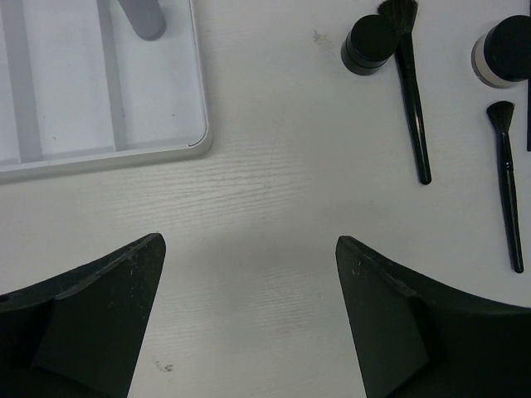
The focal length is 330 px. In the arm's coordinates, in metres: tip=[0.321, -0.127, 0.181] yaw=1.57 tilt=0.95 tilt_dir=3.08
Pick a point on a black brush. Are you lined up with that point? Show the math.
Black brush: at (500, 112)
Where the gripper would land if it went straight down: (242, 233)
Error right in the picture ~ 0.258 m
Error up in the picture ~ 0.124 m
Picture right, in the arm's axes = (cos(yaw), sin(yaw)) = (cos(1.57), sin(1.57)) = (0.001, 1.000)
Picture up, in the arm's axes = (-sin(yaw), cos(yaw)) = (-1.000, 0.001)
Move = error right * picture right + error up * picture up = 0.258 * (0.001, 1.000) + 0.124 * (-1.000, 0.001) = (-0.124, 0.258) m
New position = tip + move = (0.321, -0.127) + (-0.124, 0.258) = (0.197, 0.131) m
Distance to move = sqrt((-0.124)**2 + 0.258**2) = 0.286 m
Lined up (within 0.02 m)? 0.286 >= 0.02, so no
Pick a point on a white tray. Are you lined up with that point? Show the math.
White tray: at (96, 97)
Where the gripper would land if it went straight down: (242, 233)
Error right in the picture ~ -0.139 m
Error up in the picture ~ 0.128 m
Picture right, in the arm's axes = (cos(yaw), sin(yaw)) = (cos(1.57), sin(1.57)) = (0.001, 1.000)
Picture up, in the arm's axes = (-sin(yaw), cos(yaw)) = (-1.000, 0.001)
Move = error right * picture right + error up * picture up = -0.139 * (0.001, 1.000) + 0.128 * (-1.000, 0.001) = (-0.128, -0.139) m
New position = tip + move = (0.321, -0.127) + (-0.128, -0.139) = (0.193, -0.266) m
Distance to move = sqrt((-0.128)**2 + (-0.139)**2) = 0.189 m
Lined up (within 0.02 m)? 0.189 >= 0.02, so no
